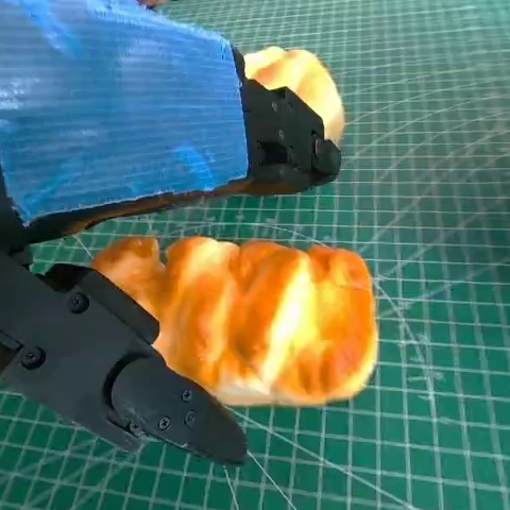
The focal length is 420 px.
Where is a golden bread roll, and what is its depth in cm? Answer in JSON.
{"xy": [296, 69], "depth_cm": 20.1}
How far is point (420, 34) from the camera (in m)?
0.285
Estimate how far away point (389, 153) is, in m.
0.223
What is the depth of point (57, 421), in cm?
16.7
